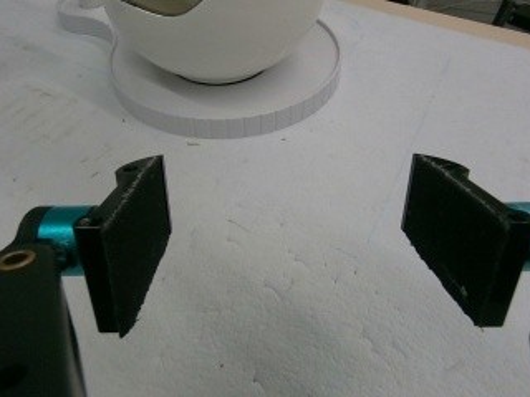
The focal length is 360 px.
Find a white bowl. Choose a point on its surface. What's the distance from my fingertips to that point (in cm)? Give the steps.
Where the fingertips would meet: pixel (286, 219), depth: about 11.2 cm
White bowl: pixel (216, 42), depth: about 18.2 cm
Forward = object depth - fingertip depth = 18.2 - 11.2 = 7.0 cm
Right of the fingertips: about -3.0 cm
Down from the fingertips: about -8.6 cm
Total distance = sqrt(forward^2 + right^2 + down^2) = sqrt(7.0^2 + (-3.0)^2 + (-8.6)^2) = 11.5 cm
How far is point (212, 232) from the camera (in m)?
0.177
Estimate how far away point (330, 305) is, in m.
0.153
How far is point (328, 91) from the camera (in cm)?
23.9
